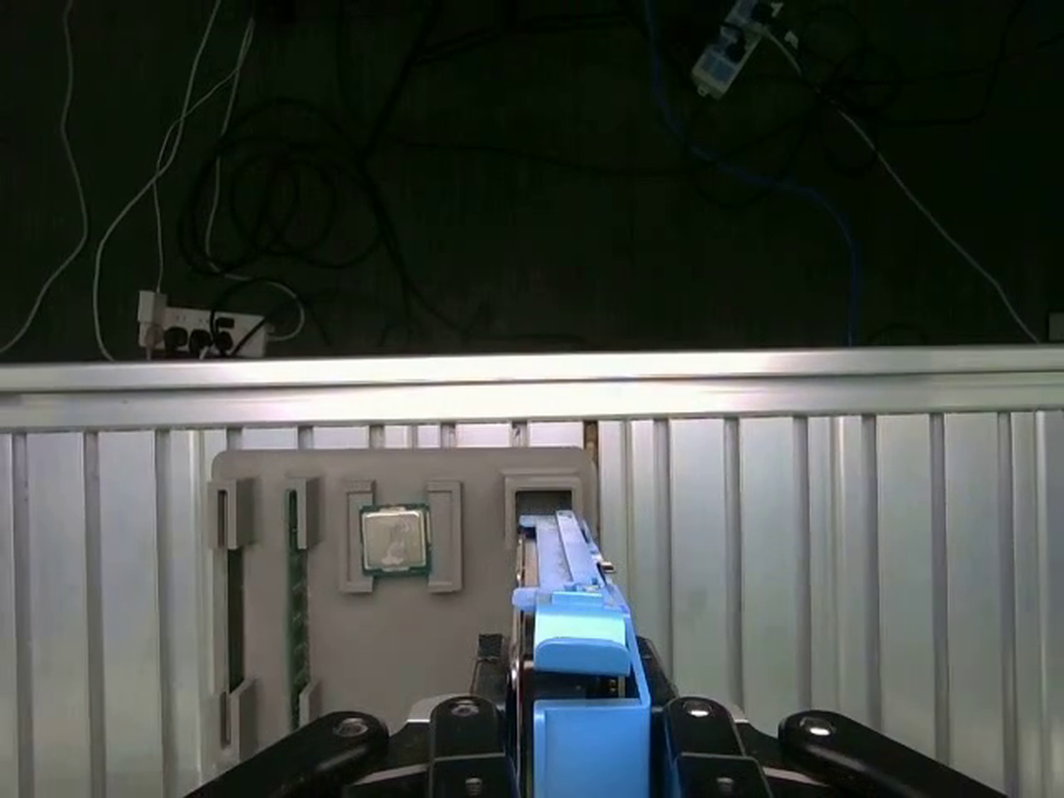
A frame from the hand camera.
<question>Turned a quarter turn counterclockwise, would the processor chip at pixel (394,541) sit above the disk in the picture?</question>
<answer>no</answer>
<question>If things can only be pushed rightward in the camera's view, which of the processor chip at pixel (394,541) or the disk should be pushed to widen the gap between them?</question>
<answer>the disk</answer>
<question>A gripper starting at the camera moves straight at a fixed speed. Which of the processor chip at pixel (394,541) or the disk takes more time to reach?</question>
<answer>the processor chip</answer>
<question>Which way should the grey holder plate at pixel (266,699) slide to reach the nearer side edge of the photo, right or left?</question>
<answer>left</answer>
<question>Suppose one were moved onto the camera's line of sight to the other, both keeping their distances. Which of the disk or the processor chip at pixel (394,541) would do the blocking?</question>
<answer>the disk</answer>
